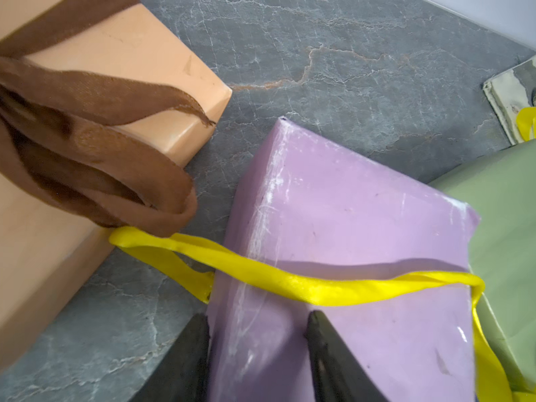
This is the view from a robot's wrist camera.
Prompt: Along the direction of approach, how far does the lilac box located at (331, 216) lie ahead of the tips?
Response: 2.6cm

Prompt: Along the direction of approach, how far does the brown bow located at (34, 116) lie ahead of the tips?
Response: 2.7cm

Prompt: For alignment with the lilac box located at (331, 216), how should the TCP move sideways and vertically in the tool frame?
Response: right 3.6cm and up 3.4cm

